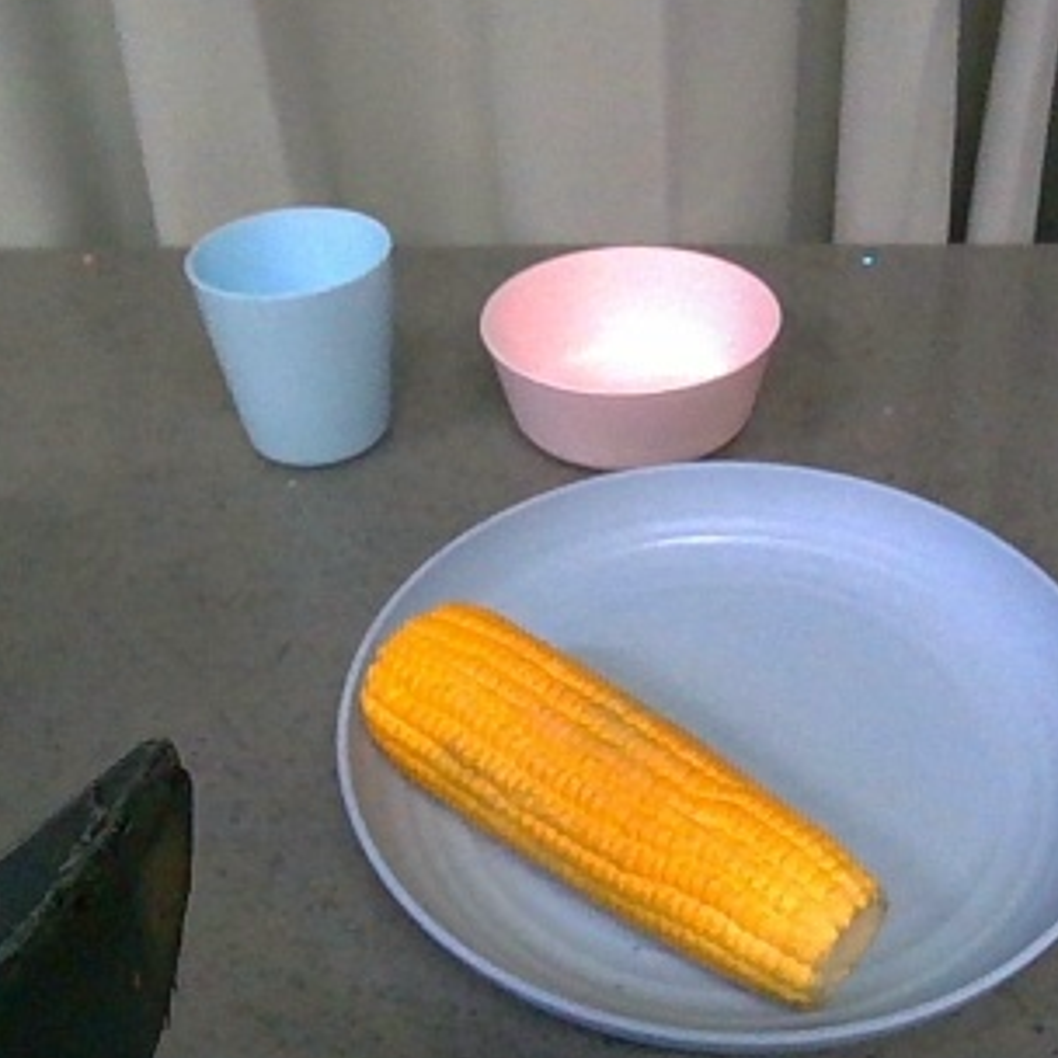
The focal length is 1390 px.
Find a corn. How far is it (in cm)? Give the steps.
Location: (600, 791)
Opposite edges: (384, 651), (858, 957)
Size in the image = √((858 − 384)² + (957 − 651)²) = 564 px
True size ≈ 15.7 cm
Distance = focal length × true size ÷ size in the image = 1390 × 15.7 ÷ 564 = 38.7 cm
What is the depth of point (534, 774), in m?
0.365
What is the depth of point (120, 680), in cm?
45.7
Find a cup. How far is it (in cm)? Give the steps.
Location: (262, 269)
Opposite edges: (288, 210), (288, 464)
Size in the image = 464 − 210 = 254 px
True size ≈ 10.3 cm
Distance = focal length × true size ÷ size in the image = 1390 × 10.3 ÷ 254 = 56.4 cm
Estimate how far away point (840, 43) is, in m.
0.692
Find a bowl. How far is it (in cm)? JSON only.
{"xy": [631, 349], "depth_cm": 61.3}
